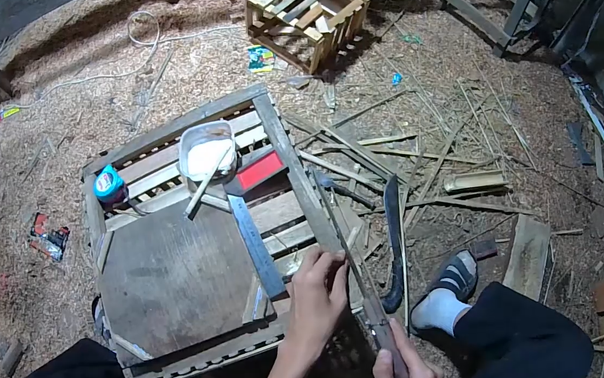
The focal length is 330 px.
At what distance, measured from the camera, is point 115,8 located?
45.38 inches

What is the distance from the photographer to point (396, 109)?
1014 millimetres

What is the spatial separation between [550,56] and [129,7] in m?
1.938

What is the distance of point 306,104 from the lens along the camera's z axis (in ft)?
3.378

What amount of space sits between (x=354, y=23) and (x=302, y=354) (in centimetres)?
105.3

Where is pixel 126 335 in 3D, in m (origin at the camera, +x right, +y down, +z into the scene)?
(-0.262, 0.209, 0.404)

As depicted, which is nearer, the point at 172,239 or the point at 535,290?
the point at 172,239

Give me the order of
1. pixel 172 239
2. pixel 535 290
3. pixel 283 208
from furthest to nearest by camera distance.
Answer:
pixel 535 290, pixel 283 208, pixel 172 239

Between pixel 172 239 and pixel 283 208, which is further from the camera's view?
pixel 283 208

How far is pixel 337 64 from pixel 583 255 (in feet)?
3.603

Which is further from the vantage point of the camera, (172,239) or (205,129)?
(205,129)

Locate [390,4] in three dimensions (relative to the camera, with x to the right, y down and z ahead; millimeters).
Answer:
(359, -786, 1221)

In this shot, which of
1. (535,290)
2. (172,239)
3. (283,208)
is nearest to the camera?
(172,239)

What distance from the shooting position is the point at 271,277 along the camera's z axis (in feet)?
1.527

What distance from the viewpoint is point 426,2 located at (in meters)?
1.274

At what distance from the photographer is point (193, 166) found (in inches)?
21.06

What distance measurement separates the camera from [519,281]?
29.69 inches

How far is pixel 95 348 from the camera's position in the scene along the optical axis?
1.799 feet

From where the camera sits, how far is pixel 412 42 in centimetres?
115.2

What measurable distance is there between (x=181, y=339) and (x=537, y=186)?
1104mm

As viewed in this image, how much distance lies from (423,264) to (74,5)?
187.9 centimetres

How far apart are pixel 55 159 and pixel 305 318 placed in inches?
44.82

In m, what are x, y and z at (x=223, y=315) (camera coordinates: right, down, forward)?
(-0.108, 0.169, 0.420)
